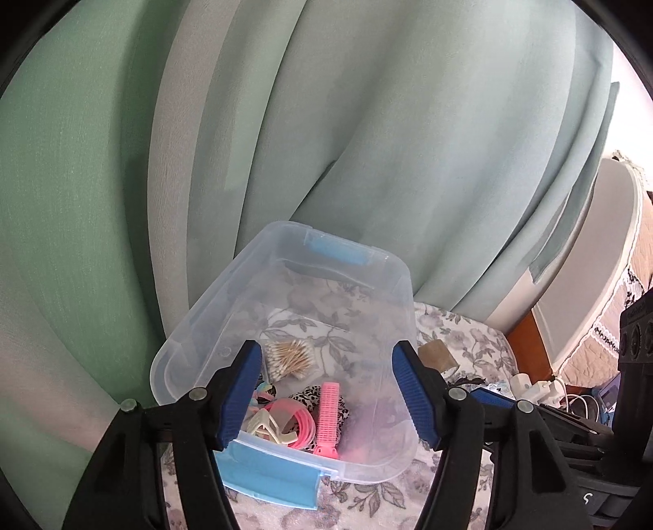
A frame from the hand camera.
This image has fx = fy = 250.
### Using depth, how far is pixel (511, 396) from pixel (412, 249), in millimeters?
The distance is about 363 millimeters.

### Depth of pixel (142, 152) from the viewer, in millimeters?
Close to 180 millimeters.

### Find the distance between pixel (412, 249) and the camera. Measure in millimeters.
455 millimeters, roughly.

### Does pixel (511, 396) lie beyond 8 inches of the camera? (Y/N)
Y.

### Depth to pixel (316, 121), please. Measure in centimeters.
Roughly 30.3 centimeters.

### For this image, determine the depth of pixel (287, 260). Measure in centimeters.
Somewhere near 39.0 centimeters.

